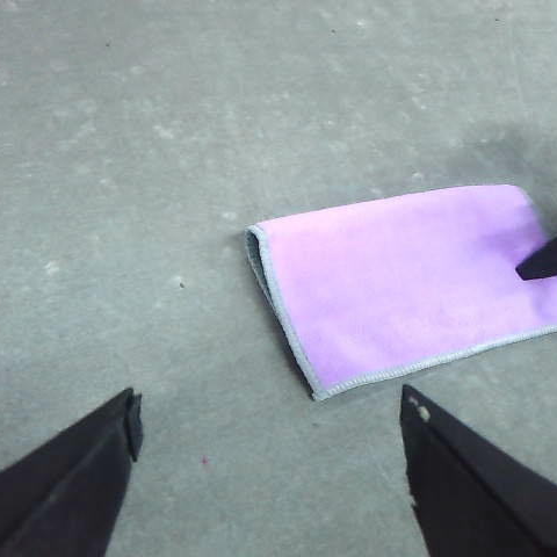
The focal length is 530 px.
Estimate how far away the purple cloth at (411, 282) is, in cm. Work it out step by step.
Physical span ~ 13.1 cm
Endpoints: (387, 199), (435, 363)
Apparent span = sqrt((435 - 387)**2 + (363 - 199)**2) = 171 px
Distance = focal length * physical span / apparent span = 530 * 13.1 / 171 = 40.6 cm
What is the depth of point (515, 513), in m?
0.078
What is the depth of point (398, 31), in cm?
56.7
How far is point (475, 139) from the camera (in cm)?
49.9
